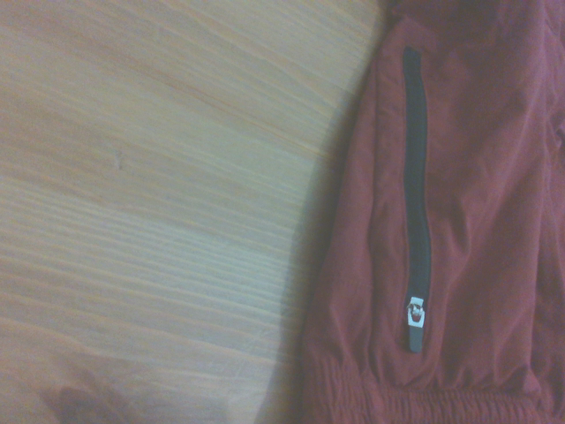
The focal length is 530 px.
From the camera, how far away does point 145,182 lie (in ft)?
0.611

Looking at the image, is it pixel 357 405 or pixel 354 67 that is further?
pixel 354 67

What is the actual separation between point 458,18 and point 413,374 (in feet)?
0.638

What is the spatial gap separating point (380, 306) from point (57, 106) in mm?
135

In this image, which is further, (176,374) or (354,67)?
(354,67)

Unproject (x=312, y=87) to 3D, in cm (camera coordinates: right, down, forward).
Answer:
(1.4, -5.7, 24.5)

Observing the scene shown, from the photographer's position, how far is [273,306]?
20.3 centimetres

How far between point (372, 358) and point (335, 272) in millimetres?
34

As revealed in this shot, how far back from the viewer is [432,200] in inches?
9.28

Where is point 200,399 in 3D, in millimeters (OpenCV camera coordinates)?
(-27, 62, 177)

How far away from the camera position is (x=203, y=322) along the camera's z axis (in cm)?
18.5

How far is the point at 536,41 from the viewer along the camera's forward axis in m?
0.287

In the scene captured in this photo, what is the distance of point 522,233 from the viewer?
0.820ft

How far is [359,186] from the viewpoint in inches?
8.96

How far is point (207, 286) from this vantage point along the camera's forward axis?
189mm

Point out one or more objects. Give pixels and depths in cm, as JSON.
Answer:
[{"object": "zipper", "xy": [415, 202], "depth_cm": 23.1}]

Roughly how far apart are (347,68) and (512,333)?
142 mm
